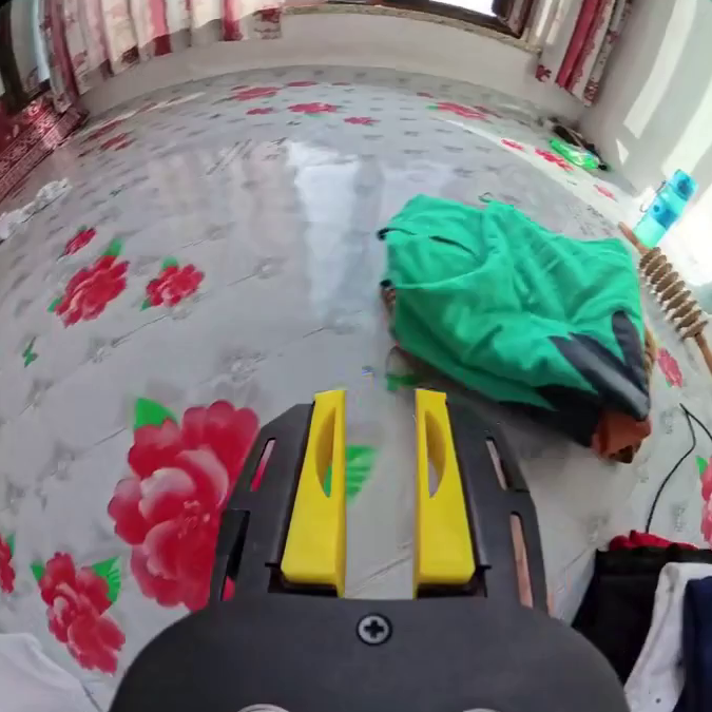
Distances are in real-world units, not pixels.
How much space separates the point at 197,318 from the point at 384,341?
0.663 feet

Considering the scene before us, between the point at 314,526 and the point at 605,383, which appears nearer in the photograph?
the point at 314,526

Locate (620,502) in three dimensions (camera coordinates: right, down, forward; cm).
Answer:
(29.0, 14.7, 21.5)

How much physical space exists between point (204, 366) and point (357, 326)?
15.7cm

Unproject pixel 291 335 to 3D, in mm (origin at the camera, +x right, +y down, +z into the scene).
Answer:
(-64, -21, 291)

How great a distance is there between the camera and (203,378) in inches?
10.38

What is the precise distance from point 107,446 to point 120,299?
194 millimetres

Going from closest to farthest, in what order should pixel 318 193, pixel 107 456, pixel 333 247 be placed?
pixel 107 456
pixel 333 247
pixel 318 193

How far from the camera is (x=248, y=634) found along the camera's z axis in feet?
0.116

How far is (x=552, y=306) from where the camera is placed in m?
0.263

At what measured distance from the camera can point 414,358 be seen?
0.284m

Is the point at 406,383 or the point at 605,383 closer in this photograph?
the point at 605,383

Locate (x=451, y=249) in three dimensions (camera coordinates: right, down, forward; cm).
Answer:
(8.0, -9.1, 23.6)

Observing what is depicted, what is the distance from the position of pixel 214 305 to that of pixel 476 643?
34.5 centimetres

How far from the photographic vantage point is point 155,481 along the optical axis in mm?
210

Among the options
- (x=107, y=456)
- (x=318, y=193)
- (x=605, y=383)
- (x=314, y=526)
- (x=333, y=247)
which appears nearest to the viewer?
(x=314, y=526)

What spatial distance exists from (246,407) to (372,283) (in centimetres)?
19.1

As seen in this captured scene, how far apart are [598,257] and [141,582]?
0.570 meters

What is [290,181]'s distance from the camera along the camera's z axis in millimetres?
449

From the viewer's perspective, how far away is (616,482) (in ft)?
0.743

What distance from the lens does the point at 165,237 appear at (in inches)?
14.60

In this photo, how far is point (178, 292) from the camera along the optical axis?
1.040 feet

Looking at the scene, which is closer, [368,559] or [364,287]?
[368,559]
